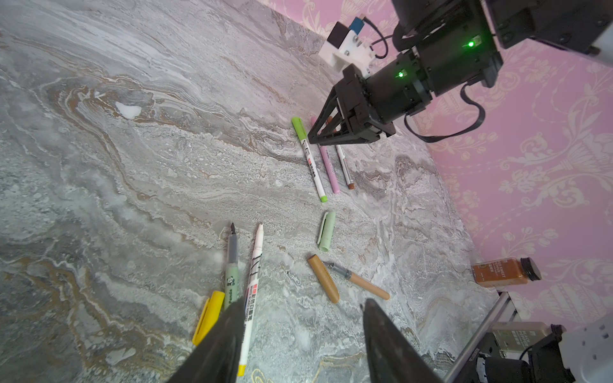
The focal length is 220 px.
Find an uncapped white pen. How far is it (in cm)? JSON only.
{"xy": [253, 265], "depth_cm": 22.5}
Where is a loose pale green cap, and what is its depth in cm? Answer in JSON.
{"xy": [326, 230], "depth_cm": 29.6}
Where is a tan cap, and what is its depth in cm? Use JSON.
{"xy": [323, 279], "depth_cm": 26.2}
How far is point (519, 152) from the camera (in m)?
0.560
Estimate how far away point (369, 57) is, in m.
0.299
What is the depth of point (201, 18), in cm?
33.7
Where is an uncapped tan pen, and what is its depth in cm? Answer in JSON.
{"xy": [361, 281], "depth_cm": 29.8}
